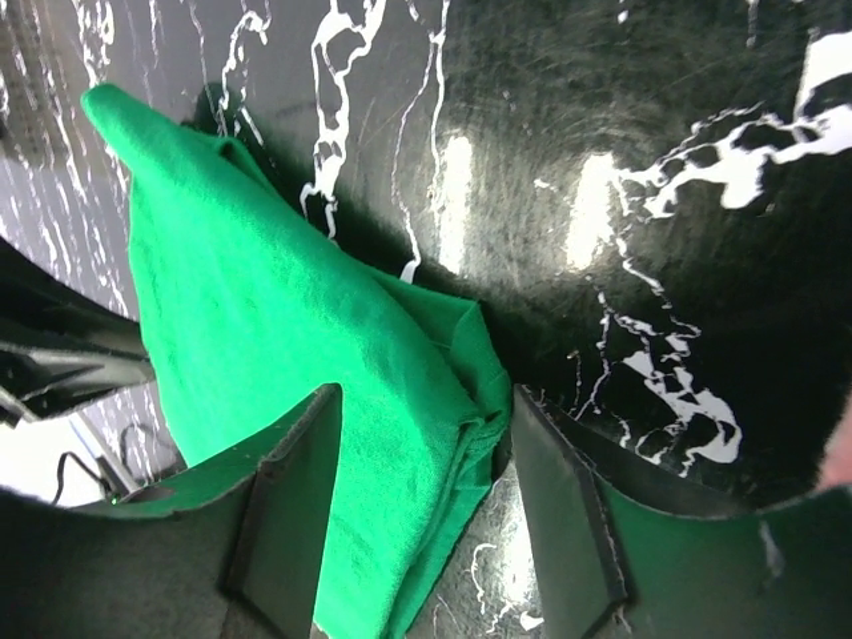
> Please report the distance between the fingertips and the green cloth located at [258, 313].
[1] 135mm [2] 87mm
2
